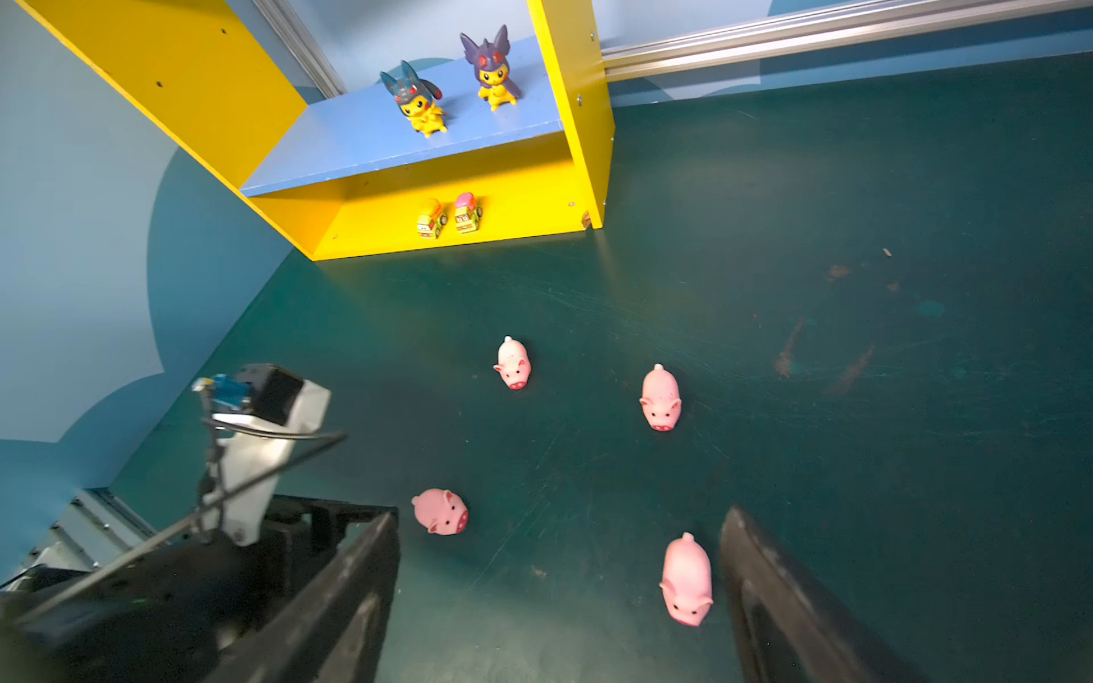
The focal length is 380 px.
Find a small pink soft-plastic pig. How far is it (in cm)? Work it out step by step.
Location: (438, 506)
Edges: (416, 518), (465, 505)
Size in the image = √((465 - 416)² + (518 - 505)²) = 51 px
Actual size ≈ 4.5 cm
Distance from the camera = focal length · actual size / size in the image = 380 · 4.5 / 51 = 33.5 cm
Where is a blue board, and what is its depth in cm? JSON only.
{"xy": [350, 136], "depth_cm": 52.6}
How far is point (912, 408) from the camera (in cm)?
28.7
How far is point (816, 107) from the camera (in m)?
0.479
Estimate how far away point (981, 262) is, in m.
0.325
